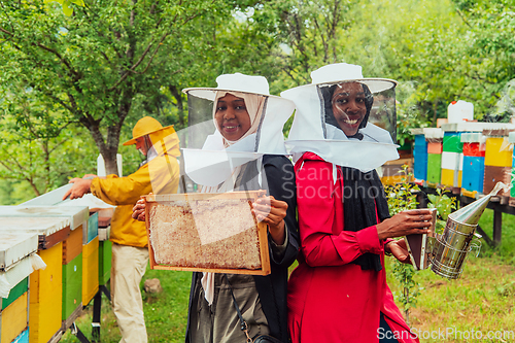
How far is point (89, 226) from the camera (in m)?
3.254
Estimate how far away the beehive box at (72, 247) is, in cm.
273.2
